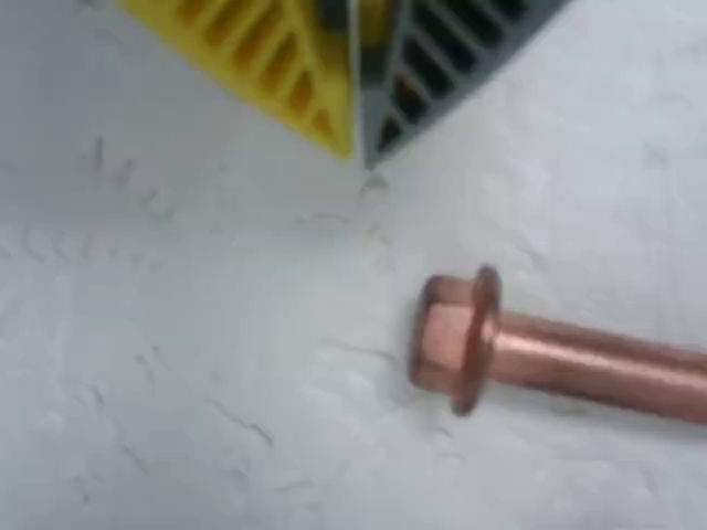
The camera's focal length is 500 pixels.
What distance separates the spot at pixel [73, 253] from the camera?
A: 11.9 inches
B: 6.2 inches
B
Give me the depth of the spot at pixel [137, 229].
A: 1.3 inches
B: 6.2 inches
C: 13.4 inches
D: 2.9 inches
B
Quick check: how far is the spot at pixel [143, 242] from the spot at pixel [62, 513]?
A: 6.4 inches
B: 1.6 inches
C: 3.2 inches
C
